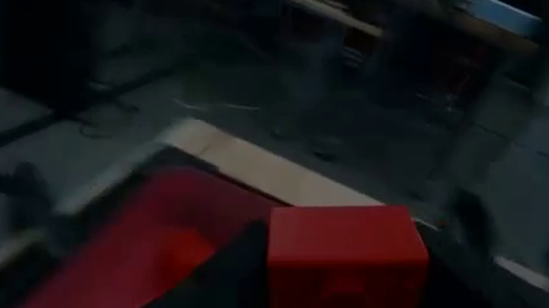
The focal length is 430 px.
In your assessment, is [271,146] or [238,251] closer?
[238,251]

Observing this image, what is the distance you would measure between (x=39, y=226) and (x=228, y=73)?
2.956 metres

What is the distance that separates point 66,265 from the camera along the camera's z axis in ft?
0.679

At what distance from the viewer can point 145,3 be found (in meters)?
3.449

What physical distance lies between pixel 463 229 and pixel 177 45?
3108 millimetres

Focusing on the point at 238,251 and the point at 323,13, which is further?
the point at 323,13

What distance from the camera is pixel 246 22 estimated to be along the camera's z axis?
3.533m

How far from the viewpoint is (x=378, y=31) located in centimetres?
226.4

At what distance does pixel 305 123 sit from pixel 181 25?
1550 mm

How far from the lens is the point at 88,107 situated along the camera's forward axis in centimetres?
214.1

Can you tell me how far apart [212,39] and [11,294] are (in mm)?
3539

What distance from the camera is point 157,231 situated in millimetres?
310

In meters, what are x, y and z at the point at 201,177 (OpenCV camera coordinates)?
(-0.051, 0.017, 0.308)

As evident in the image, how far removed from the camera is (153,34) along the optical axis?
3288mm

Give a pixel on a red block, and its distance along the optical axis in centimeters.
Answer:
(348, 279), 8.3 centimeters

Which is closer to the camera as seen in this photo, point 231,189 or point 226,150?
point 231,189

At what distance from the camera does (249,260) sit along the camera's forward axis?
0.081 m

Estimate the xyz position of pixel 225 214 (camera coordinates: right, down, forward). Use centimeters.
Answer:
(-3.5, 4.4, 31.5)
